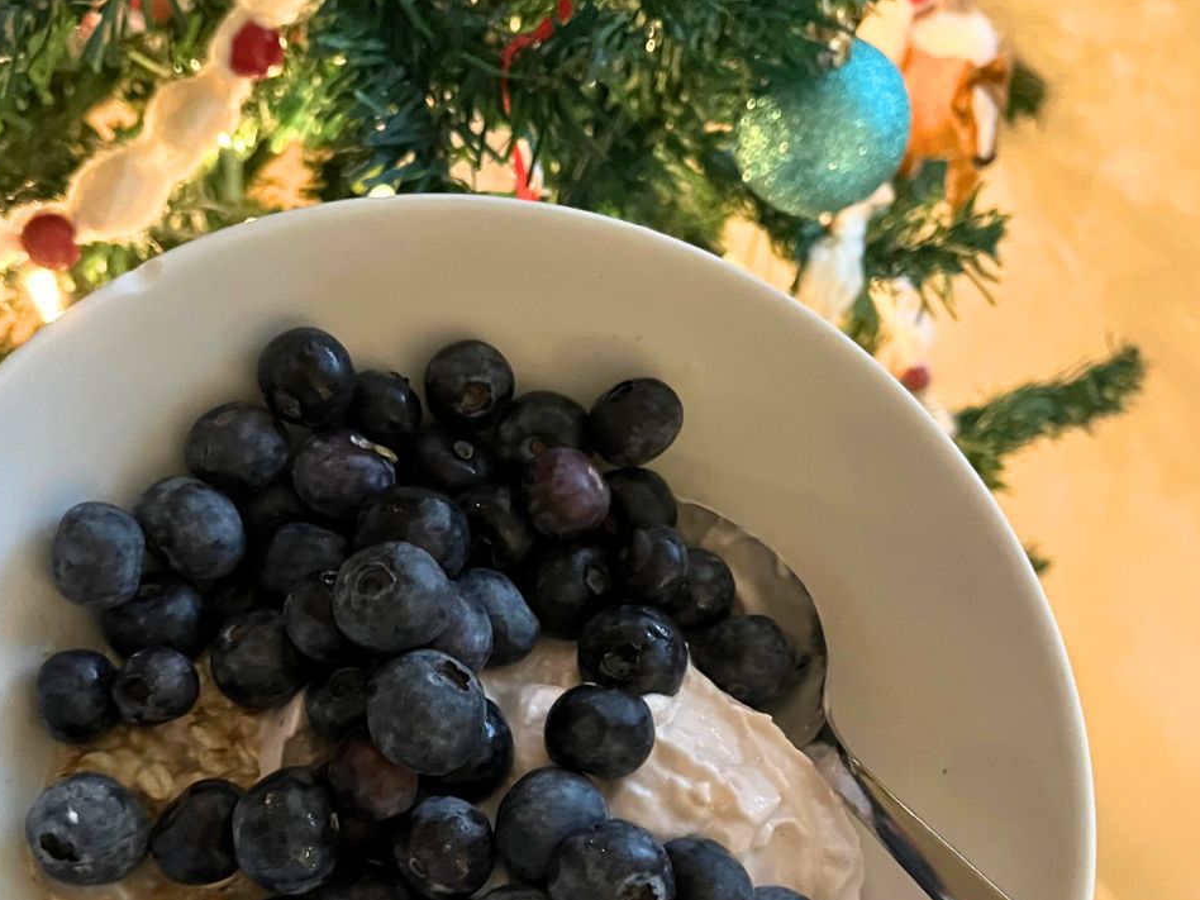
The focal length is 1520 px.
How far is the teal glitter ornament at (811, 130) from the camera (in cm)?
26.4
